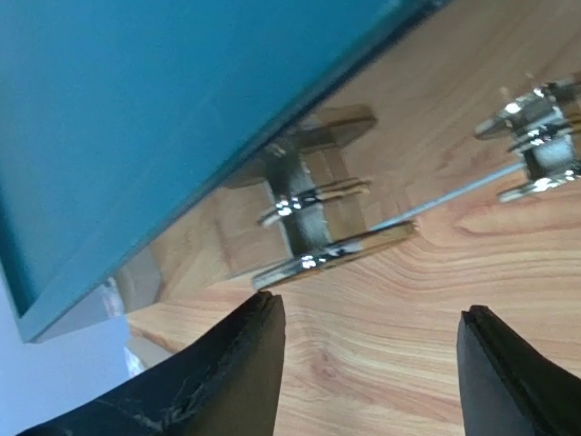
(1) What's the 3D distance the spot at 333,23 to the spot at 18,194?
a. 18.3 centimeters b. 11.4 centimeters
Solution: a
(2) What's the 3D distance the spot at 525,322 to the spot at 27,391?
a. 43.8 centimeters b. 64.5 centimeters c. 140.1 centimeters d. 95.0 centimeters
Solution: b
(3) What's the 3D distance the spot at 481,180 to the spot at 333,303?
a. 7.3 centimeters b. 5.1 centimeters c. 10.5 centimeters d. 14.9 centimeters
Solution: d
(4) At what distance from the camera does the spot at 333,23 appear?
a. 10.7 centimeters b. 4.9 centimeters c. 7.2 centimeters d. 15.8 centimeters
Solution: c
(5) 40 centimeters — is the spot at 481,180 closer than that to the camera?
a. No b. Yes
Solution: b
